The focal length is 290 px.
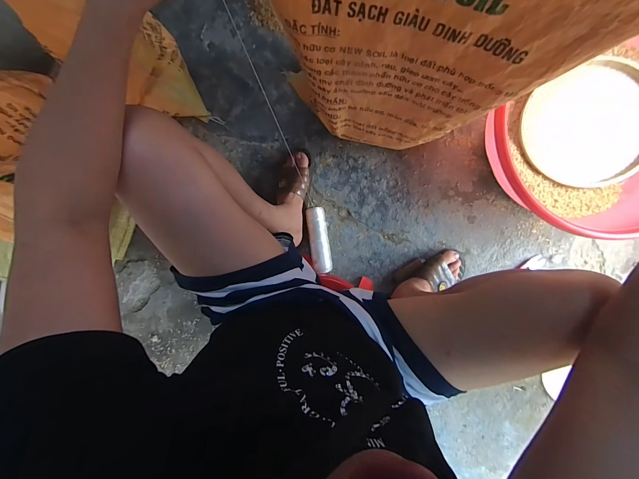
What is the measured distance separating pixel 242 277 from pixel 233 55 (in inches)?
21.77

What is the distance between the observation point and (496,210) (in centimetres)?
69.6

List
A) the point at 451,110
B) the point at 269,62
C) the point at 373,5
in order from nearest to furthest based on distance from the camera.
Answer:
1. the point at 373,5
2. the point at 451,110
3. the point at 269,62

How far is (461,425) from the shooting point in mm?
751

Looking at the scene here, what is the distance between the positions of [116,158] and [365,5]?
1.039 ft

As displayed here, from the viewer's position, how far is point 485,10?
0.29m

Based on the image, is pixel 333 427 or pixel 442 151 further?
pixel 442 151

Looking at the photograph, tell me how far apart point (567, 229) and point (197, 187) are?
661mm

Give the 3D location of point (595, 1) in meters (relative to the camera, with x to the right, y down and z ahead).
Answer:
(0.246, -0.212, 0.255)

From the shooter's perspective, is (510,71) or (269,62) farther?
(269,62)

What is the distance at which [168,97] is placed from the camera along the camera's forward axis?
25.11 inches

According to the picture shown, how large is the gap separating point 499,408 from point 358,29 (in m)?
0.90

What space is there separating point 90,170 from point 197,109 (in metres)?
0.49

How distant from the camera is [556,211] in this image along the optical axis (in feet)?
2.16

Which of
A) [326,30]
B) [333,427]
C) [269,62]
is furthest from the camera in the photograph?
[269,62]

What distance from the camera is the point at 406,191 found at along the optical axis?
0.70 meters

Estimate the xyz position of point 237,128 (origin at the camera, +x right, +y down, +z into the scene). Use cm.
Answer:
(-19.9, -26.9, 69.5)

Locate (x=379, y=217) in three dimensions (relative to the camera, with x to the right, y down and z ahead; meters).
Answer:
(0.149, -0.053, 0.707)

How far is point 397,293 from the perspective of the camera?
652mm

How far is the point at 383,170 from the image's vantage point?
0.70 meters

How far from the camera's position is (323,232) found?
2.245 ft

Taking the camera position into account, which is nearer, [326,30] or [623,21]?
[623,21]

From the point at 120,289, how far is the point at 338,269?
56.5 cm
